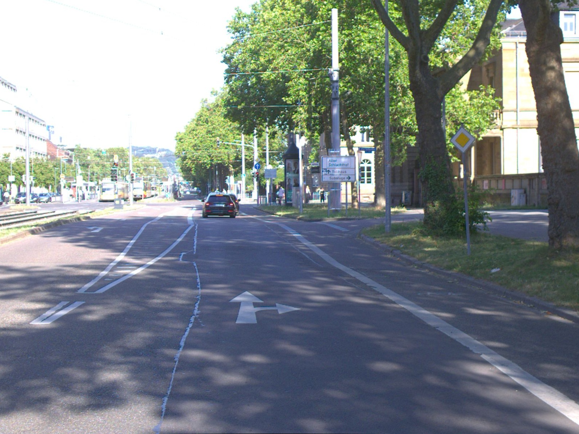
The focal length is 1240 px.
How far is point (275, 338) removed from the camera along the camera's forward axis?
13155 millimetres

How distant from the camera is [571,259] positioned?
21777 millimetres

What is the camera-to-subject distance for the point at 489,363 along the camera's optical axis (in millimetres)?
11585

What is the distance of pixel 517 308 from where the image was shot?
701 inches

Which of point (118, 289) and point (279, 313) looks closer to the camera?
point (279, 313)

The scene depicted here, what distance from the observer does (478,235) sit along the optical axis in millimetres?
33740

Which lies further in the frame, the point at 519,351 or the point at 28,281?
the point at 28,281

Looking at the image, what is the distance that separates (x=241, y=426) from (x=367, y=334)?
5.63m

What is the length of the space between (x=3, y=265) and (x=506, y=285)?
1009cm

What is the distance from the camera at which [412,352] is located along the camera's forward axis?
1229cm

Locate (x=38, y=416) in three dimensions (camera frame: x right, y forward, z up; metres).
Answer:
(-1.71, 8.45, -1.35)

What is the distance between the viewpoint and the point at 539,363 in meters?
11.8

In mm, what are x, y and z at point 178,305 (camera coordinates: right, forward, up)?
(-1523, 16930, -1206)

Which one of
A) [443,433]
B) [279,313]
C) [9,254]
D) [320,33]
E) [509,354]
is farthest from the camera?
[320,33]

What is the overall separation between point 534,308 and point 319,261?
36.5ft

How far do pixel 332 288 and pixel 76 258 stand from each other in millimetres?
8885

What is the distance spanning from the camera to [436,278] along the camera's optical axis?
24.3 metres

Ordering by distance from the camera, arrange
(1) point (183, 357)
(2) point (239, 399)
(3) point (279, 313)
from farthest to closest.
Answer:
1. (3) point (279, 313)
2. (1) point (183, 357)
3. (2) point (239, 399)

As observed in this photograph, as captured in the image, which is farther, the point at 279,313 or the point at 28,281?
the point at 28,281

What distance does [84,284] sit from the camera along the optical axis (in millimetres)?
19884

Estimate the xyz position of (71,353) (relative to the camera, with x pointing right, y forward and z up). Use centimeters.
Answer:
(-205, 1168, -128)

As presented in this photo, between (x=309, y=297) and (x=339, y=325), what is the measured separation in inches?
157

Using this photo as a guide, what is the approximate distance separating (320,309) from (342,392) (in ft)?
22.6
